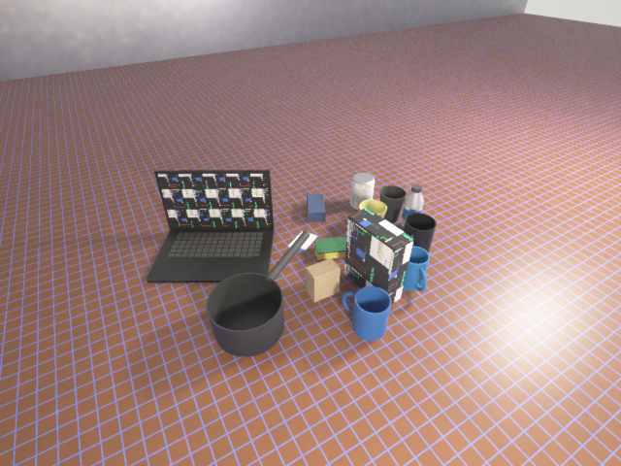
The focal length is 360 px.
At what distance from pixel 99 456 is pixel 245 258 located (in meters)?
0.540

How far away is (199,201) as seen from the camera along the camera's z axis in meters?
1.081

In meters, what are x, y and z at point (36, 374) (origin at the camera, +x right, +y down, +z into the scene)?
(-0.585, 0.301, 0.773)

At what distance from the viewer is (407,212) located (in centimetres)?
109.6

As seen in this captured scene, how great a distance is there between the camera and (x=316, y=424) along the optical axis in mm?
688

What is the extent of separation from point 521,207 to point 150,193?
131.4cm

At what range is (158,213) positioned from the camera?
48.48 inches

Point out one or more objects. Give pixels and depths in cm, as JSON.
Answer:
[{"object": "can", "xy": [361, 189], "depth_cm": 117.8}, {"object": "mug", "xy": [366, 320], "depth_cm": 79.2}, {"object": "sponge", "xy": [330, 248], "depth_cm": 104.1}]

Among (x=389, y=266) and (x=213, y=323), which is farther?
(x=389, y=266)

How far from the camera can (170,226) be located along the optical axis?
113.1 cm

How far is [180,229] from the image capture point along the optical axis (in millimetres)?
1137

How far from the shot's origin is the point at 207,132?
1.751 m

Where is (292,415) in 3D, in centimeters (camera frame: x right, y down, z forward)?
(-3.5, 35.3, 70.3)

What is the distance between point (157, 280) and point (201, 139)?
92.0 centimetres

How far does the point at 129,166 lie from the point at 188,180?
23.97 inches

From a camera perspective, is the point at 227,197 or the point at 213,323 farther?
the point at 227,197

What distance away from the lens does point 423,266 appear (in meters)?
0.899

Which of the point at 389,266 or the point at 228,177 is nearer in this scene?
the point at 389,266
